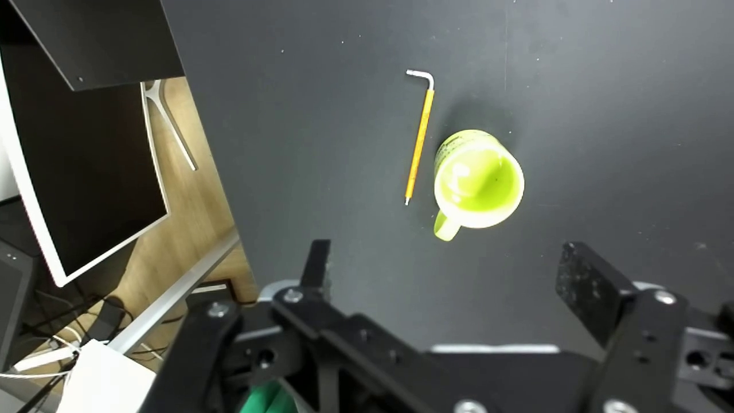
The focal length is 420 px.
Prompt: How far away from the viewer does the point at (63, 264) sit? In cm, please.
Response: ~96.0 cm

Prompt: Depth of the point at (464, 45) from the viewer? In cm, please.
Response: ~46.4 cm

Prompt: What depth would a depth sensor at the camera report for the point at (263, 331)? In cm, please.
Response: ~11.0 cm

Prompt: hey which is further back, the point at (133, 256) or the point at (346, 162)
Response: the point at (133, 256)

